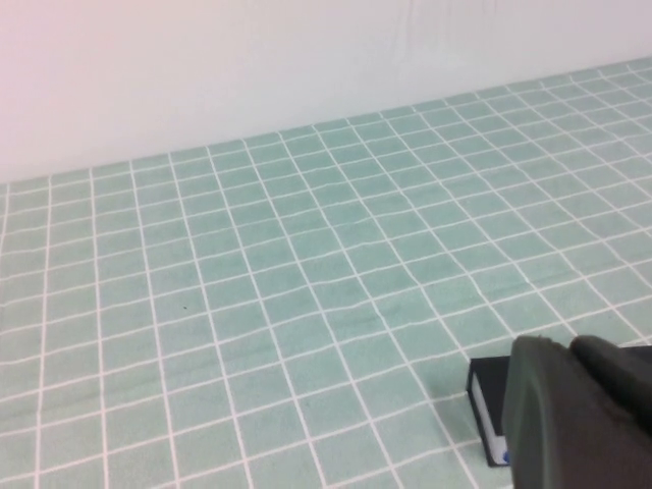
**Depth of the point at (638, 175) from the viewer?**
around 67.8 centimetres

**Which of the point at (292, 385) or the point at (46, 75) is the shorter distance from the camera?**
the point at (292, 385)

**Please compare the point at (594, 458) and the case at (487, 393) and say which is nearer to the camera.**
the point at (594, 458)

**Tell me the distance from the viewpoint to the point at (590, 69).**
around 89.4 centimetres

